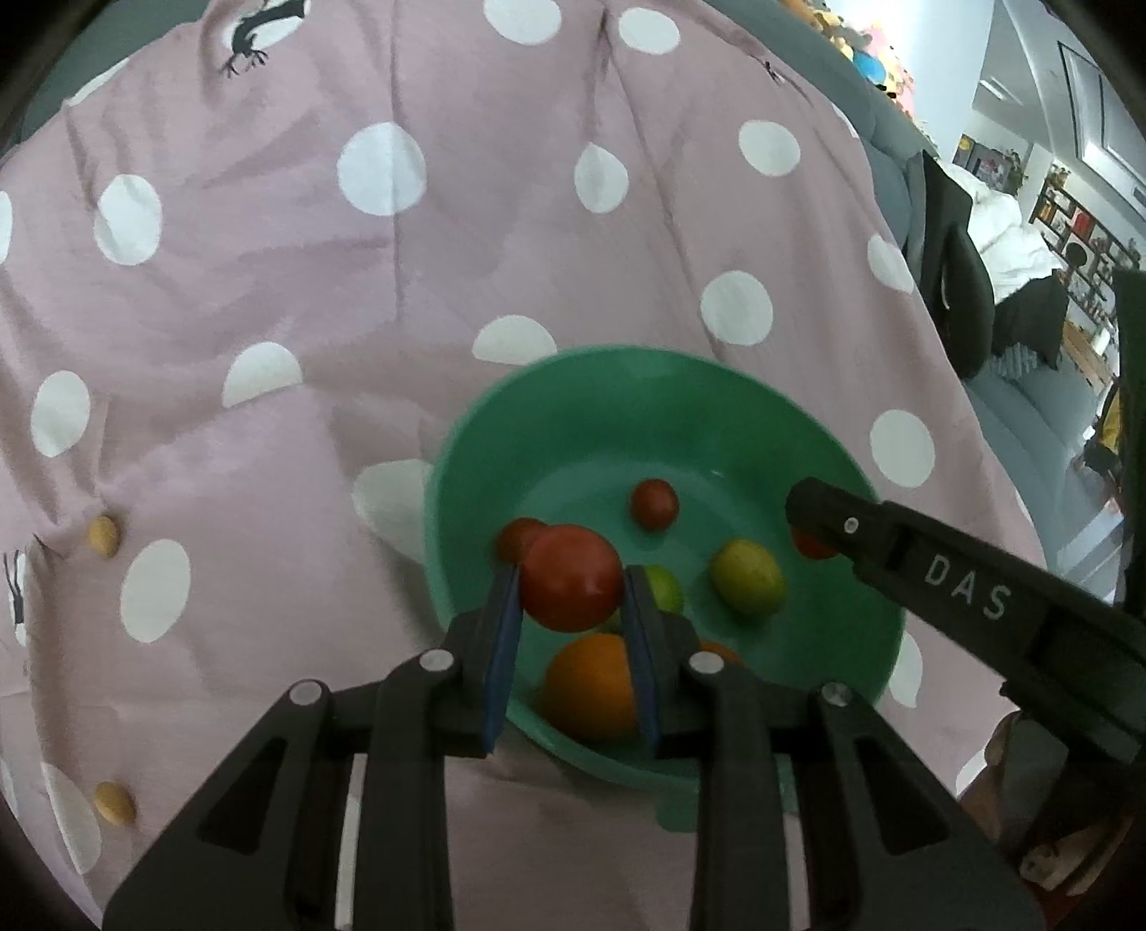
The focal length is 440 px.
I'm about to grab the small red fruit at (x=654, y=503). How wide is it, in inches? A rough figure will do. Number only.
1
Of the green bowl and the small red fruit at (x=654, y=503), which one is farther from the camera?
small red fruit
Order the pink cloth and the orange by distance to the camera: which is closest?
orange
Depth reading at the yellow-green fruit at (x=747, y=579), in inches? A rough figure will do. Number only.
8
